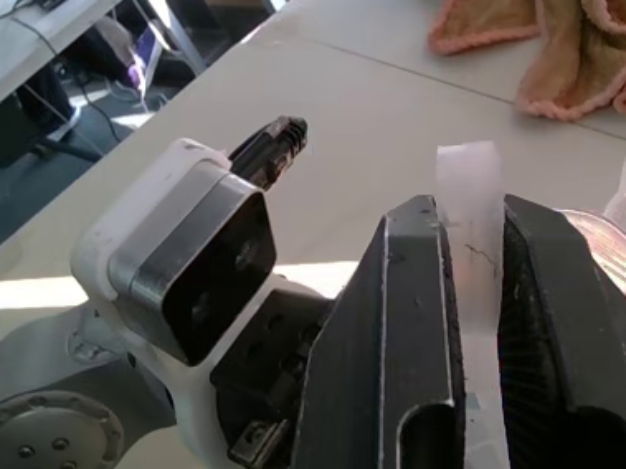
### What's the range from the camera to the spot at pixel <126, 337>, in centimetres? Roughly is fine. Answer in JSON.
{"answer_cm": 19}

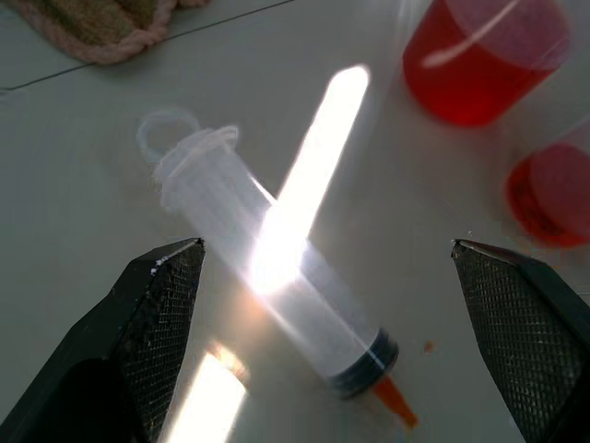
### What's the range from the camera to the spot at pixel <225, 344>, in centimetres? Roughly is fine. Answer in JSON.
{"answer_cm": 17}

